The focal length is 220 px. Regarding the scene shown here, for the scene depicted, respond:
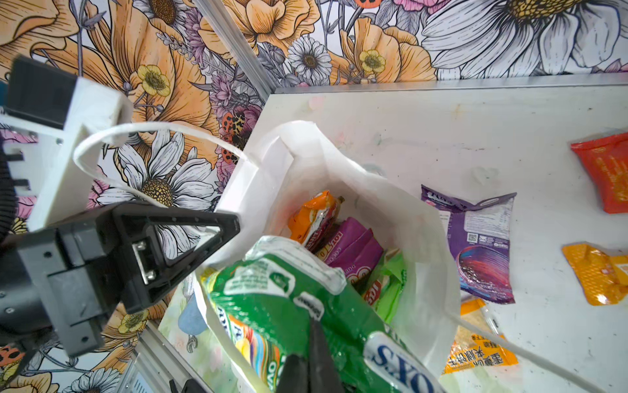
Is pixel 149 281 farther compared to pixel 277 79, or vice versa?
pixel 277 79

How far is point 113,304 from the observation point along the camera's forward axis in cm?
13.5

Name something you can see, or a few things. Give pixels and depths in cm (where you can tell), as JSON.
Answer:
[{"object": "large green chip bag", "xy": [288, 299], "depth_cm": 9.6}, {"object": "purple pouch", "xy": [482, 245], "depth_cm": 30.4}, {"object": "white cord handle", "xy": [154, 126]}]

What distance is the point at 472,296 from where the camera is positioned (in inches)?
12.57

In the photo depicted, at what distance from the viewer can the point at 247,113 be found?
0.709m

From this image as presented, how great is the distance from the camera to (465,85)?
0.449m

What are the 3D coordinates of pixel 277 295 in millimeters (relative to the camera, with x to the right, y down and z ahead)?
(-13, 35, 94)

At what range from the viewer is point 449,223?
33.0 cm

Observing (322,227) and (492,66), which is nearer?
(322,227)

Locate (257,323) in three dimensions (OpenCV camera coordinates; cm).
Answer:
(-2.0, 4.3, 8.8)

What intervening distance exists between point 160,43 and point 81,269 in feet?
1.824

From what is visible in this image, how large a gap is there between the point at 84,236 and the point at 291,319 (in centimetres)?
11.3

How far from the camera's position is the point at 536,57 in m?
0.384

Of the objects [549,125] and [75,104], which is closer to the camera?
[75,104]

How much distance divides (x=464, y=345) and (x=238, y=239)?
0.331 meters

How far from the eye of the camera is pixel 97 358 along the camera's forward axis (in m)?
0.510

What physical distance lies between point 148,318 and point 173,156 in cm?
40.6

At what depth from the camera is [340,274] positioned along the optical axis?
0.111 m
